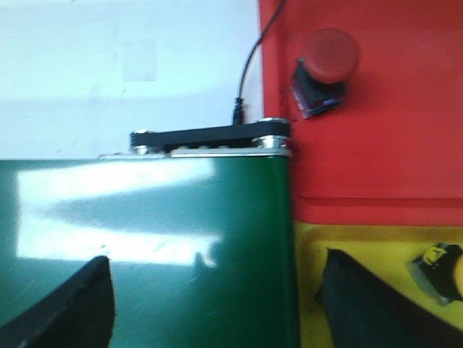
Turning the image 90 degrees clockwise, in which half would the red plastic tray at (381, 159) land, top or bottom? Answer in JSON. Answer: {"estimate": "bottom"}
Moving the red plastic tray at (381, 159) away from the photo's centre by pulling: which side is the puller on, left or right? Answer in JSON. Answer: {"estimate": "right"}
